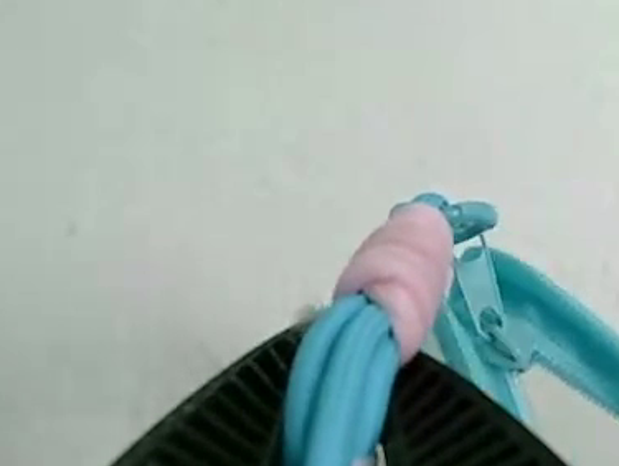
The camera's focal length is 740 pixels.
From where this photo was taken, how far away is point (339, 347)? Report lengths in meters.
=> Its depth is about 0.111 m.
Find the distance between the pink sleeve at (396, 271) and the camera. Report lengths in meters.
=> Around 0.121 m.
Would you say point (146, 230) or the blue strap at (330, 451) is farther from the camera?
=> I think point (146, 230).
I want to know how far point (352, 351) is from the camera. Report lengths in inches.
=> Estimated at 4.3 in.
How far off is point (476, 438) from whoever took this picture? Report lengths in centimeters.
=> It's about 9.8 cm away.
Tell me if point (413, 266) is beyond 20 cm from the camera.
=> no
